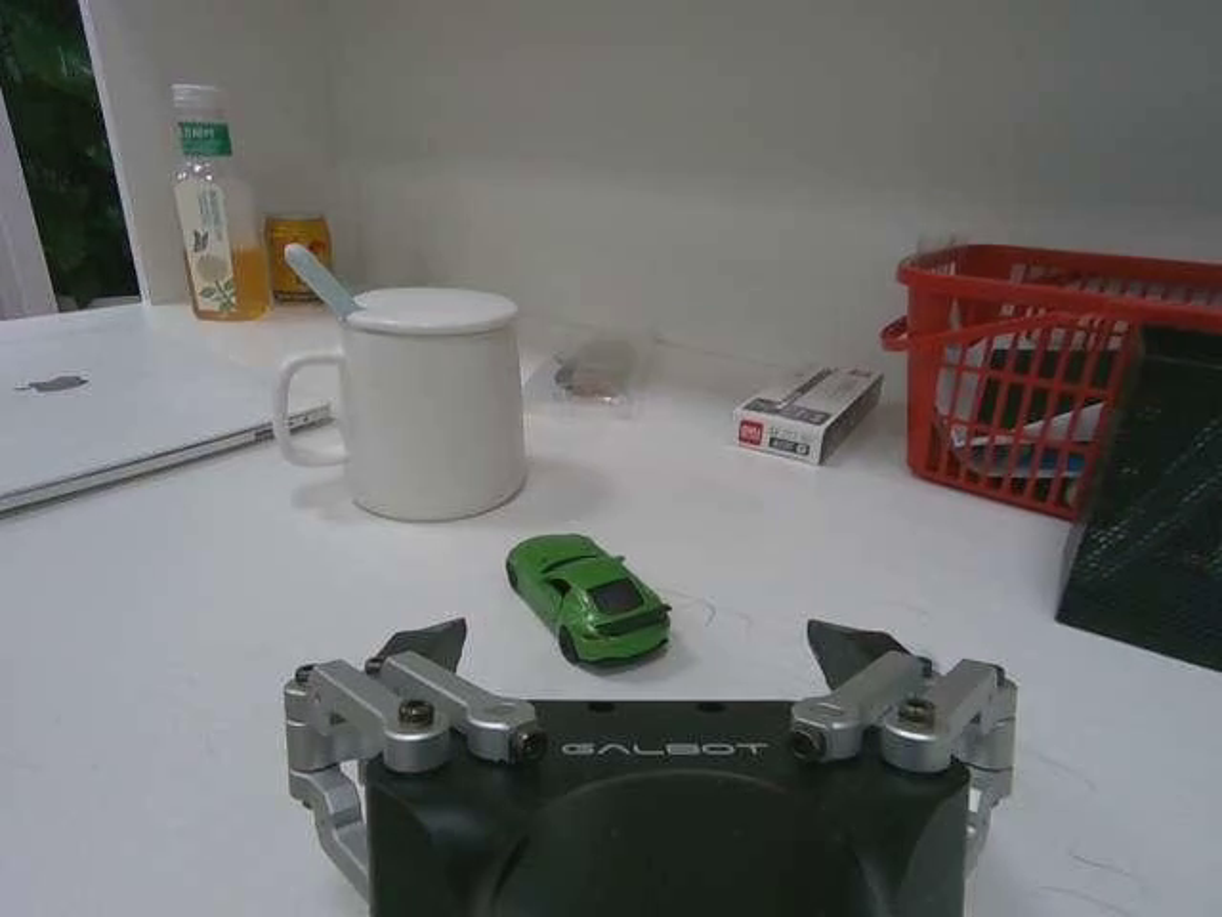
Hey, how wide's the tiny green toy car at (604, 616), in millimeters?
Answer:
The tiny green toy car at (604, 616): about 35 mm.
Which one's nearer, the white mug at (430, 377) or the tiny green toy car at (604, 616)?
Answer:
It's the tiny green toy car.
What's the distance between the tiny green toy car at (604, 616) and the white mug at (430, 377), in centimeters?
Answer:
14.2 cm or so.
